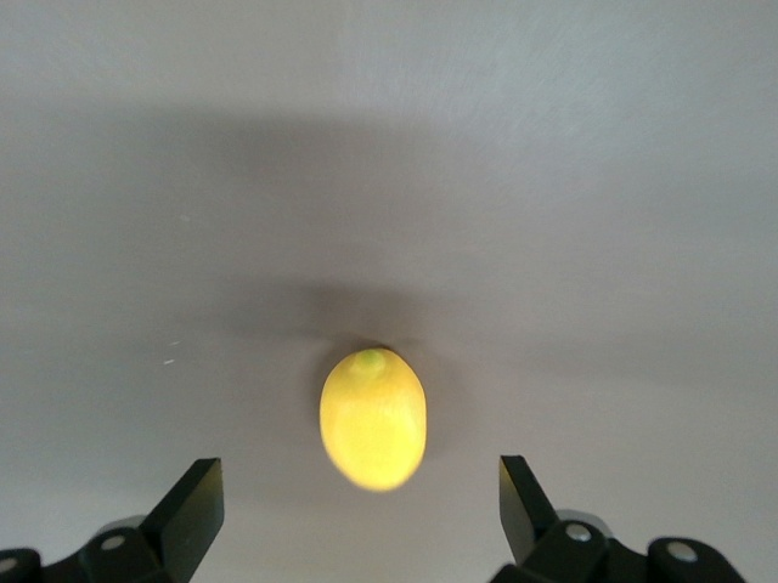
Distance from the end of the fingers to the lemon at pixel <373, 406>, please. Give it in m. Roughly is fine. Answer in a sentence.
It measures 0.09 meters.
